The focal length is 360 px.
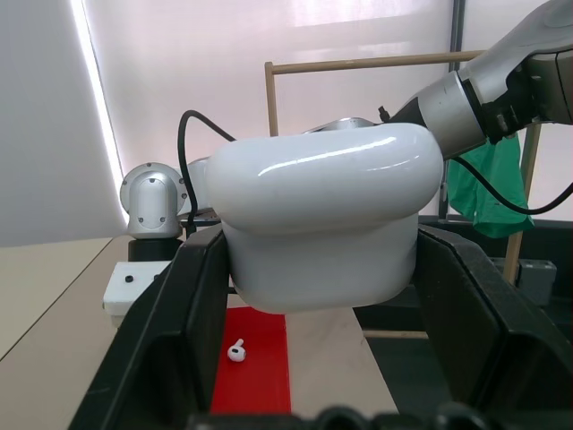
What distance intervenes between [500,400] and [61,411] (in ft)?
1.15

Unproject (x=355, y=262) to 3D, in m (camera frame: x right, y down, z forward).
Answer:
(0.018, 0.012, 0.090)

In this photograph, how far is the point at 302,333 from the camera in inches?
14.37

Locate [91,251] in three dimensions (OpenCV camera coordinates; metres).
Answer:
(-0.354, 0.061, 0.633)

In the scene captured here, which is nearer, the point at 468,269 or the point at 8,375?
the point at 468,269

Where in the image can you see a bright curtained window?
(219, 85)

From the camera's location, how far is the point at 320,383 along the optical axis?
30.0 cm

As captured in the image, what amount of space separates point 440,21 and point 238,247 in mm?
1135

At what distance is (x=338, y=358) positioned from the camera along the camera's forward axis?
0.33 meters

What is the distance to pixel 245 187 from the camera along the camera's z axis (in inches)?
2.97

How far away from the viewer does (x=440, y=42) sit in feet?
3.25

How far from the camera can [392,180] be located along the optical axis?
0.245ft

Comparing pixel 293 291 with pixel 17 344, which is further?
pixel 17 344

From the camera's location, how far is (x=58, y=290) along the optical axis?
1.649ft

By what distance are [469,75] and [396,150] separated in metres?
0.25

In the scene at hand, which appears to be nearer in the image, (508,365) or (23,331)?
(508,365)

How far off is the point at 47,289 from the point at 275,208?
56.5cm

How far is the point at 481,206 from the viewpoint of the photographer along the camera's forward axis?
769 mm
